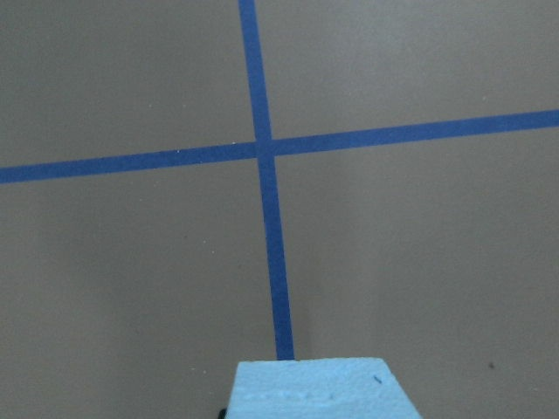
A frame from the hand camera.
Give me the depth of the point at (407,282). Use inches. No need to be exact.
Somewhere near 9 inches.
How far is it from the point at (365,19) over to the point at (407,282), in inches? No need to be exact.
I'd say 6 inches.
How far is the point at (91,30) away from the point at (243,205), in inches? No need to be exact.
Around 6 inches.
